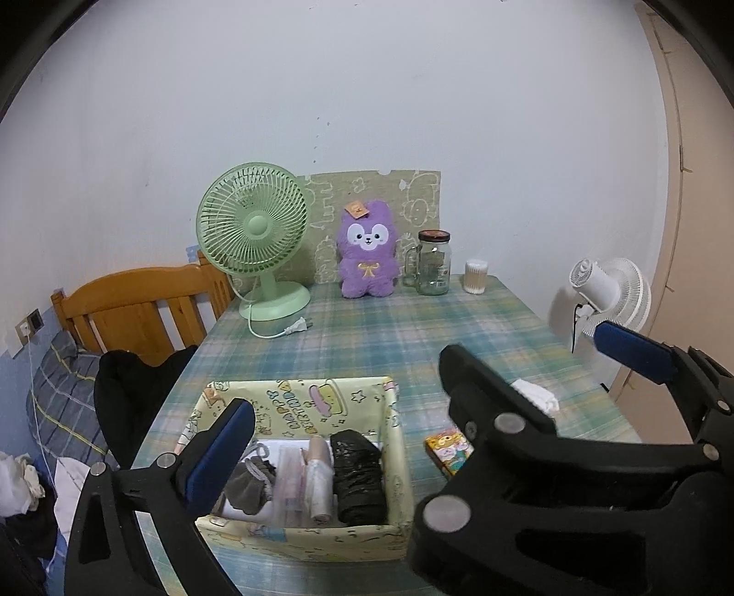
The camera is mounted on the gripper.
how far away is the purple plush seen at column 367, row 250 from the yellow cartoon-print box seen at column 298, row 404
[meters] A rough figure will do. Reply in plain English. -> Measured point to point, the yellow cartoon-print box seen at column 298, row 404 and the purple plush seen at column 367, row 250 are 0.41 m apart.
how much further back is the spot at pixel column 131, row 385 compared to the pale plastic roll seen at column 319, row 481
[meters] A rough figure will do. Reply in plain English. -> The camera's distance to the spot at pixel column 131, row 385 is greater than its distance to the pale plastic roll seen at column 319, row 481 by 0.35 m.
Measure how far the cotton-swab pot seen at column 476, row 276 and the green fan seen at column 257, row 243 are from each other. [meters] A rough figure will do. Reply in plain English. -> The distance of the cotton-swab pot seen at column 476, row 276 from the green fan seen at column 257, row 243 is about 0.47 m.
